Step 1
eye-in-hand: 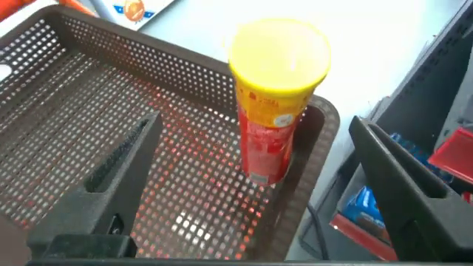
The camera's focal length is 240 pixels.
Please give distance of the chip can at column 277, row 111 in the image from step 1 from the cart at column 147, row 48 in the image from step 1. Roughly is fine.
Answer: About 298 mm
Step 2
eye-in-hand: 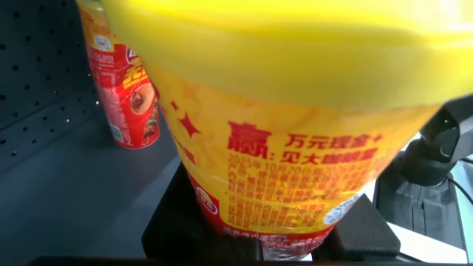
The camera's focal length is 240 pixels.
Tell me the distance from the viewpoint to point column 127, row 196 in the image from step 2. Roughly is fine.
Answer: About 315 mm
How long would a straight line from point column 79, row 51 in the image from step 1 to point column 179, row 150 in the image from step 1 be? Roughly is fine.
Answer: About 325 mm
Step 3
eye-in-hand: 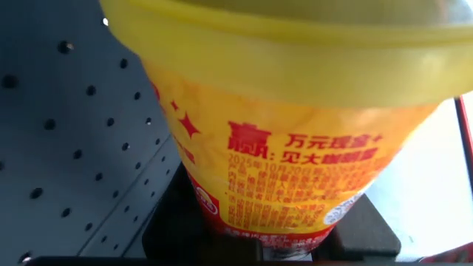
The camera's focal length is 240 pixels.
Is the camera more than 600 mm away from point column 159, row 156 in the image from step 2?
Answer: No
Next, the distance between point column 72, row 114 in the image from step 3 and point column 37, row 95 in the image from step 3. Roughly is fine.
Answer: About 19 mm
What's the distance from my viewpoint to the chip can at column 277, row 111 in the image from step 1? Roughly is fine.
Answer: About 182 mm
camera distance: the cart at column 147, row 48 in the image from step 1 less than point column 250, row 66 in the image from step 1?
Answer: No
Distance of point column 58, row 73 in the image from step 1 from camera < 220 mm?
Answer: No
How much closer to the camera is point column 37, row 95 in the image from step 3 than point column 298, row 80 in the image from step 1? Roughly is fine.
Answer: 65 mm
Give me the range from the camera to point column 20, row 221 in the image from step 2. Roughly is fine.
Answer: About 267 mm
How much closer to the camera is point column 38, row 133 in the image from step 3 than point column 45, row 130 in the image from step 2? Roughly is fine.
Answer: 214 mm
